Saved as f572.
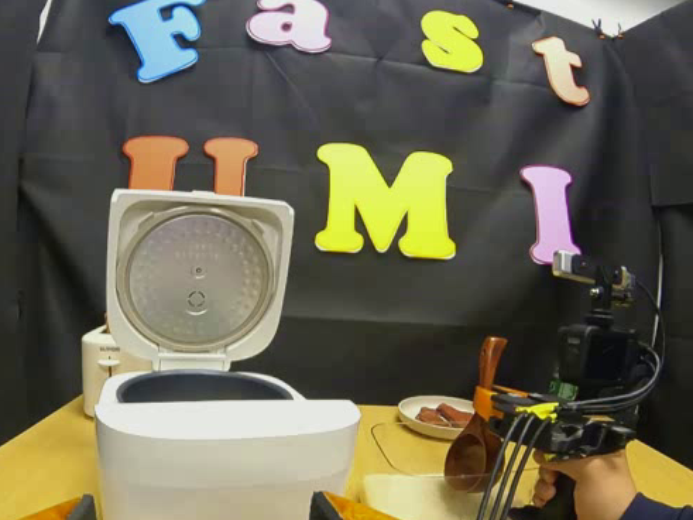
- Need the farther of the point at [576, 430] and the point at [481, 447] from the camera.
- the point at [481, 447]
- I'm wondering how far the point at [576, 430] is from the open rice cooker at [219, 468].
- 28 cm
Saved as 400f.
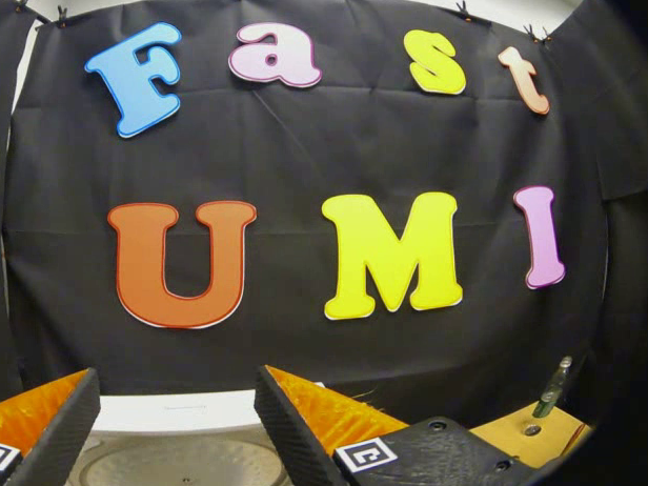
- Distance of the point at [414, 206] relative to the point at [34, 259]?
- 86 cm
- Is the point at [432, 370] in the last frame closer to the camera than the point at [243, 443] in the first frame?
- no
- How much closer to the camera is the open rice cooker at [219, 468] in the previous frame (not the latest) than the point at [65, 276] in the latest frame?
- 25 cm
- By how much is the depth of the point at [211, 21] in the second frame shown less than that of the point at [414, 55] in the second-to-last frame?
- 45 cm
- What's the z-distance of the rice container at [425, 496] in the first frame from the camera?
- 42 cm
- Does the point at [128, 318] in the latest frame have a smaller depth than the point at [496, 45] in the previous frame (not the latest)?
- yes
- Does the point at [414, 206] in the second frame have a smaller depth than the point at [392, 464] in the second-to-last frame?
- no
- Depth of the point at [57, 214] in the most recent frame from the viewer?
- 53 cm
